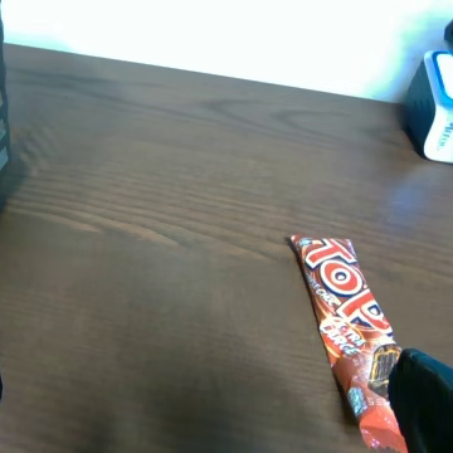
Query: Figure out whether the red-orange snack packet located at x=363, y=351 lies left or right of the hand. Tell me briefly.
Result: Easy: right.
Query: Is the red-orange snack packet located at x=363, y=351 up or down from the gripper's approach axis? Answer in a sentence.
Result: Move the gripper down.
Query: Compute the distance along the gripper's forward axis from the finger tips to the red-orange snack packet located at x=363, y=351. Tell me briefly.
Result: Something like 11.6 centimeters.
